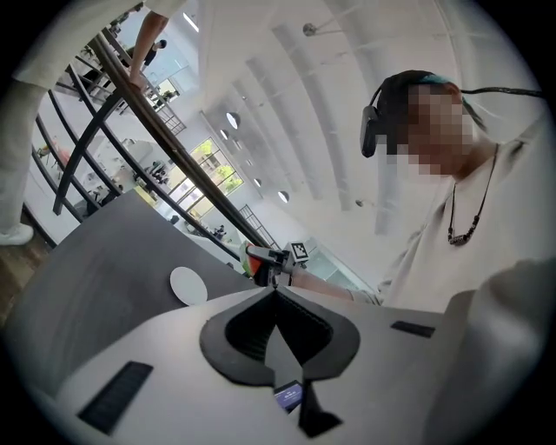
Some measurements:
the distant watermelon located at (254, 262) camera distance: 34 cm.
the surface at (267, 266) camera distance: 36 cm.
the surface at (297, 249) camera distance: 39 cm.
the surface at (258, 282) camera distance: 36 cm.
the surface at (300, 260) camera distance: 37 cm.
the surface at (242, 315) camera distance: 7 cm.
